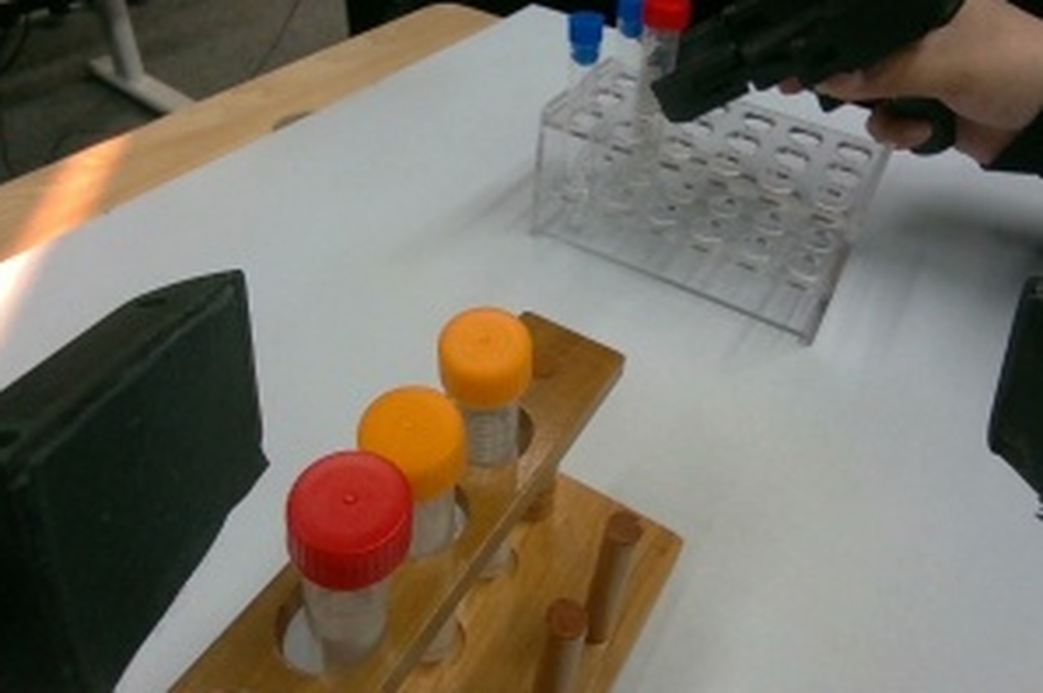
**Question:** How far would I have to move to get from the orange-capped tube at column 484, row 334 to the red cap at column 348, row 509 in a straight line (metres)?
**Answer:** 0.054 m

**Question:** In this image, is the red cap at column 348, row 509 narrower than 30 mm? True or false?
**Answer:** true

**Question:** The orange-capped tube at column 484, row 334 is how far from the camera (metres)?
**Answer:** 0.168 m

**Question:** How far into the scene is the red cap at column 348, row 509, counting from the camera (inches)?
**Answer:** 4.9 in

